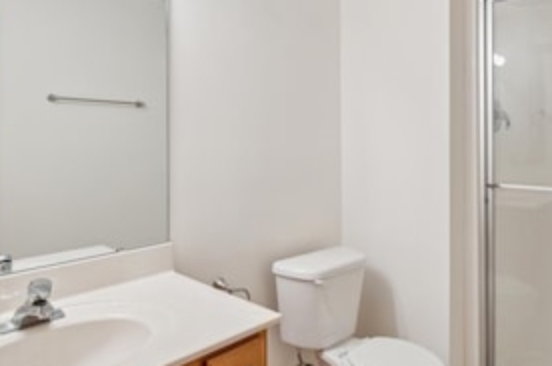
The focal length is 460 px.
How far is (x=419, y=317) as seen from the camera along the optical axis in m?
2.18

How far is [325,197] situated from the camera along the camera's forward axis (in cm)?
235

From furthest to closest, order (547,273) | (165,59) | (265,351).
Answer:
1. (547,273)
2. (165,59)
3. (265,351)

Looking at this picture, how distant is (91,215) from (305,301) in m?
0.93

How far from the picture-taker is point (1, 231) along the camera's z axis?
1362 mm

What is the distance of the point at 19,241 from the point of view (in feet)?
4.56

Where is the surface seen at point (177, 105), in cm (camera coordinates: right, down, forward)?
(-36, -30, 171)

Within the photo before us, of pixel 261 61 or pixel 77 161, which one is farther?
pixel 261 61

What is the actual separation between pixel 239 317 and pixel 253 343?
0.25 feet

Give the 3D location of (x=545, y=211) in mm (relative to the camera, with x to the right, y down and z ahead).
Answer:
(1341, 125, 2224)

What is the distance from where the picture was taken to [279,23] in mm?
2029

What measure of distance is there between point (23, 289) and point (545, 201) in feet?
7.03

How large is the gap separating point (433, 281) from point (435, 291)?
0.15 ft

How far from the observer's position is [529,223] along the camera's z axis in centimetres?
223

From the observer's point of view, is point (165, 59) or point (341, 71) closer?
point (165, 59)

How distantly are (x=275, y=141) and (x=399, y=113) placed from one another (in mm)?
623

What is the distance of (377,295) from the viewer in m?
2.33

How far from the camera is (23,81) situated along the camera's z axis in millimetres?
1364

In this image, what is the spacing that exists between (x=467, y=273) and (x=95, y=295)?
163 cm

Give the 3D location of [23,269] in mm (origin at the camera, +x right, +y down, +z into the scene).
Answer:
(-705, 229, 1377)

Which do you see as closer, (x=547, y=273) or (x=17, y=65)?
(x=17, y=65)

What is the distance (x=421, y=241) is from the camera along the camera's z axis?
7.01 ft

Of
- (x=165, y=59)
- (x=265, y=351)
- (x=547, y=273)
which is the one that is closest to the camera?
(x=265, y=351)
